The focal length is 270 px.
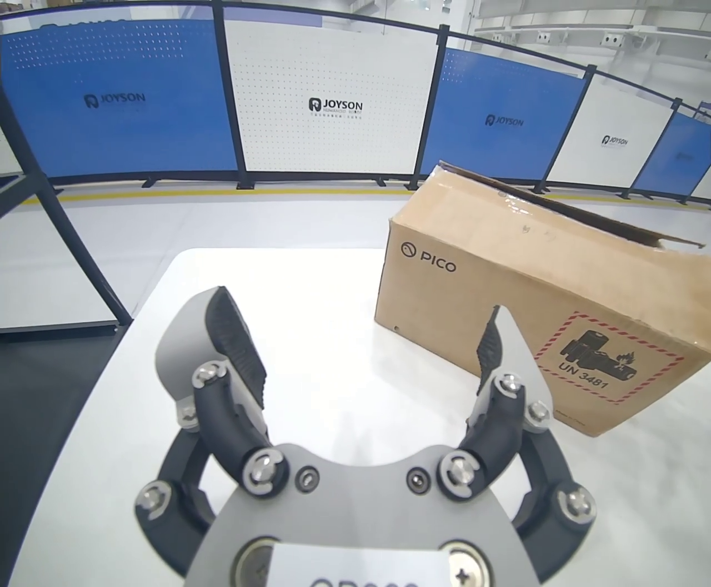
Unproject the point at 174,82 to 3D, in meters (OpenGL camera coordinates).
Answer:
(-1.219, 1.367, -1.606)

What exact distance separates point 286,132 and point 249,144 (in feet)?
0.978

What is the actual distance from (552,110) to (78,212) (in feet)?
12.483

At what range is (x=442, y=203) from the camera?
29.5cm

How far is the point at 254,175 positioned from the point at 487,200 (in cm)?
227.3

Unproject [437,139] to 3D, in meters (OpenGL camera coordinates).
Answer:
(0.648, 1.330, -2.249)

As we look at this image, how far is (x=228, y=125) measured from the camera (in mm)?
1844

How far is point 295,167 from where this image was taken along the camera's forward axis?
217.1 centimetres

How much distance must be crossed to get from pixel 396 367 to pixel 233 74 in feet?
7.315

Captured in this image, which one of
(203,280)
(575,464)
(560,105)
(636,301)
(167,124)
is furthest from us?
(560,105)

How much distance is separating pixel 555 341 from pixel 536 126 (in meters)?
2.947

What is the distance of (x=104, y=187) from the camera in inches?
75.61

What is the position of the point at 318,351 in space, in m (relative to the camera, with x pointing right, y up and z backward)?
(-0.058, -0.077, -0.353)

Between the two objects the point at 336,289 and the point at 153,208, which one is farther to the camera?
the point at 153,208

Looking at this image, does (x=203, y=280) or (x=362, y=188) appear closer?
(x=203, y=280)

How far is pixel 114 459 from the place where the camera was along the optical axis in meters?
0.238

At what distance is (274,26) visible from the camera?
156.3 centimetres

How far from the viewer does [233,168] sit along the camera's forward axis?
80.49 inches

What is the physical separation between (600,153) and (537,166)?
0.776m

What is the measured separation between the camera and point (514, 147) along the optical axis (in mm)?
2411

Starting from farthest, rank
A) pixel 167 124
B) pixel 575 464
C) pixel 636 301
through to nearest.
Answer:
pixel 167 124 > pixel 575 464 > pixel 636 301

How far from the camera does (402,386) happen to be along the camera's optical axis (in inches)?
12.90

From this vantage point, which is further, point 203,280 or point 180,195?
point 180,195
